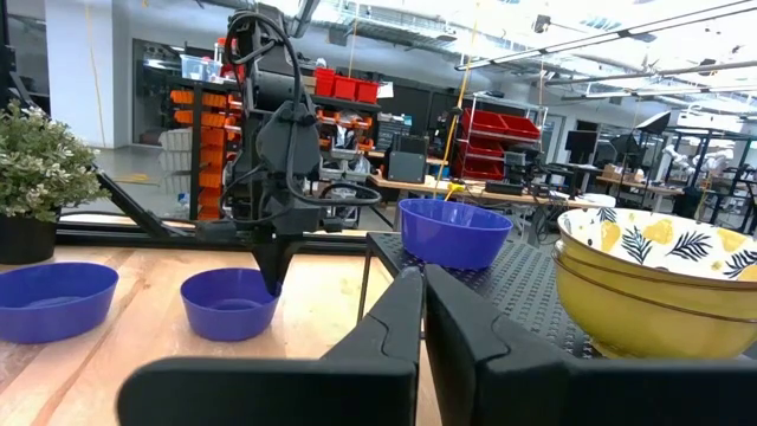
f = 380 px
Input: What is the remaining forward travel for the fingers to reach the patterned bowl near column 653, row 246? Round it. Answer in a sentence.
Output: The forward offset of the patterned bowl near column 653, row 246 from the gripper's fingertips along the approach axis is 0.15 m.
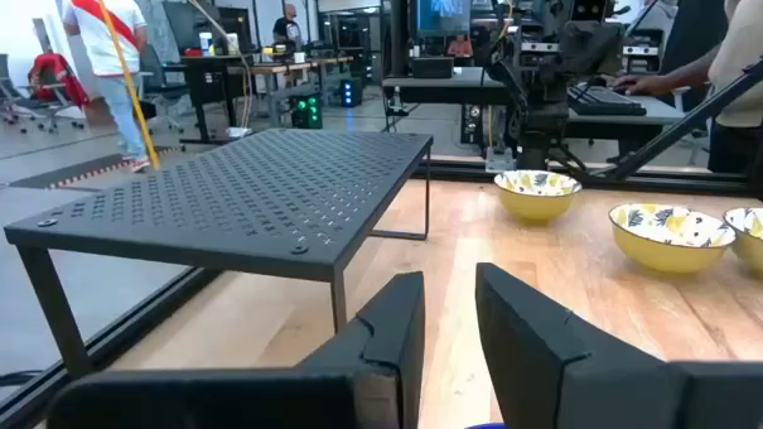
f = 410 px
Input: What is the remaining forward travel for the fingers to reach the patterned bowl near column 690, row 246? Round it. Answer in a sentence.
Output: The forward offset of the patterned bowl near column 690, row 246 from the gripper's fingertips along the approach axis is 0.26 m.
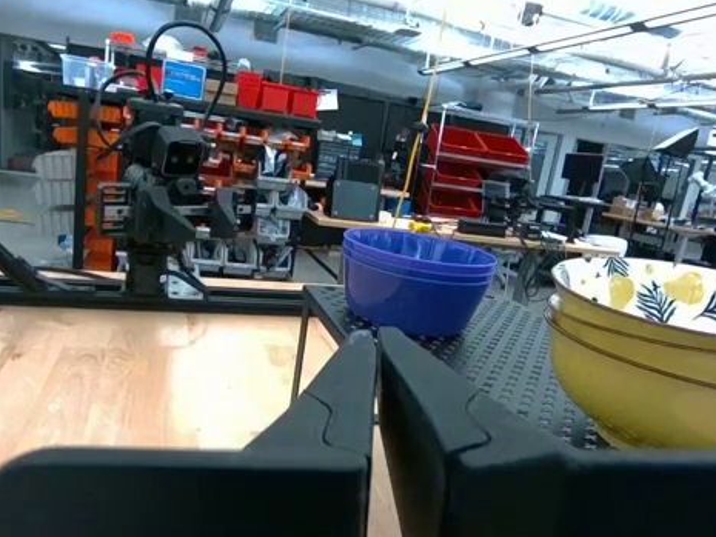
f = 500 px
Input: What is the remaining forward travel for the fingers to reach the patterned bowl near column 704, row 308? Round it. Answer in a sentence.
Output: The forward offset of the patterned bowl near column 704, row 308 from the gripper's fingertips along the approach axis is 0.14 m.
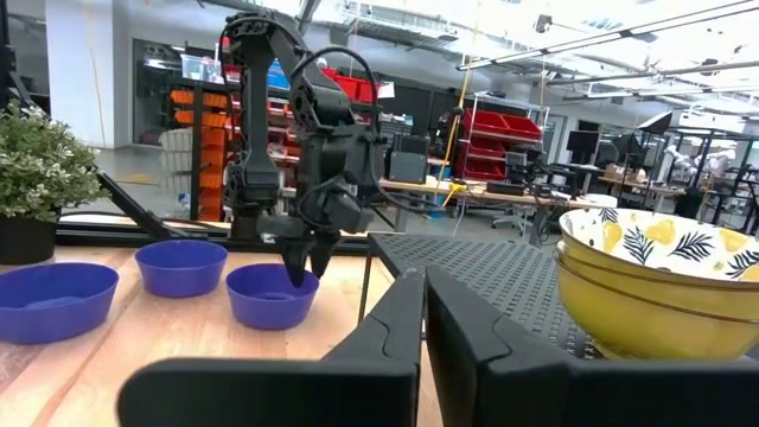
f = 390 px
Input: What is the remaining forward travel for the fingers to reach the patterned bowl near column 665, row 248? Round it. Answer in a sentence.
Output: The forward offset of the patterned bowl near column 665, row 248 from the gripper's fingertips along the approach axis is 0.15 m.
